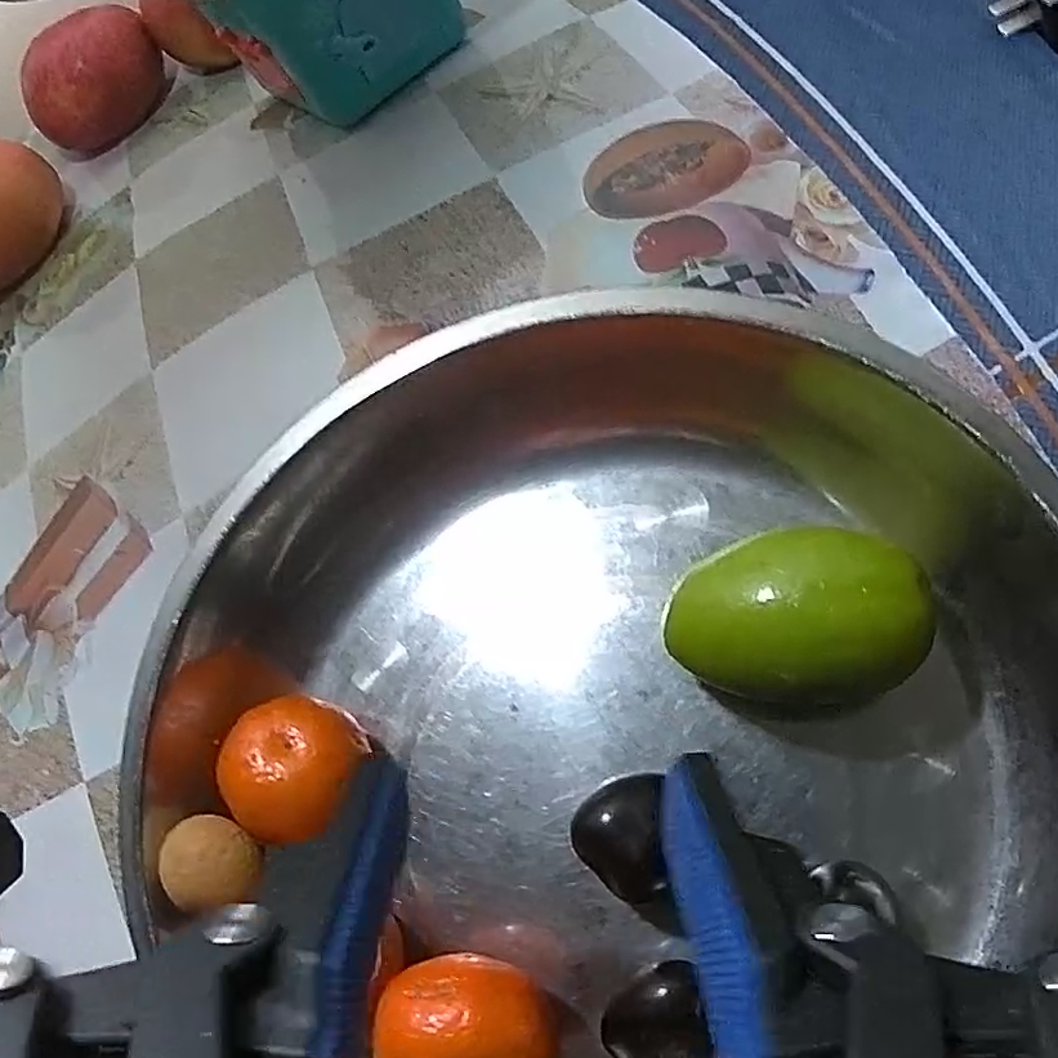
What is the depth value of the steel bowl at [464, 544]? 20.1cm
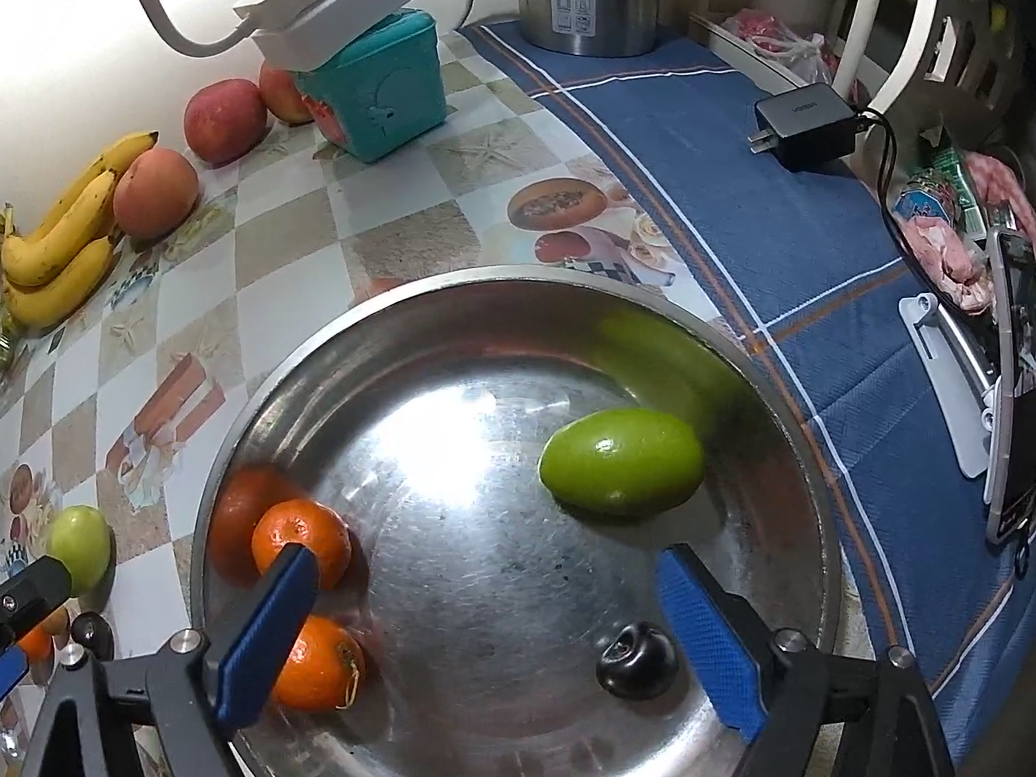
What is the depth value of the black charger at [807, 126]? 17.7cm
